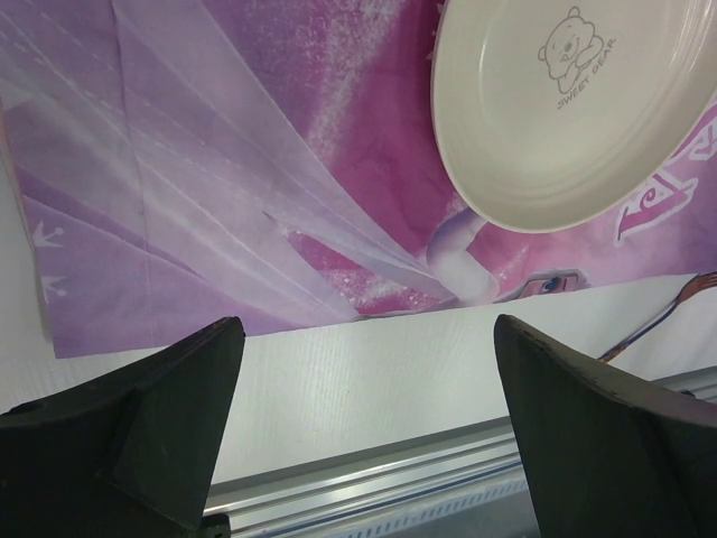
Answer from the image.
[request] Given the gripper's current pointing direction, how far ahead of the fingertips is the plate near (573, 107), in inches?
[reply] 6.2
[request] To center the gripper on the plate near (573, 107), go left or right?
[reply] right
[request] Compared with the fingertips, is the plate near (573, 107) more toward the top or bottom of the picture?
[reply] top
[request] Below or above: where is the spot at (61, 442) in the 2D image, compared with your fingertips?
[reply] below
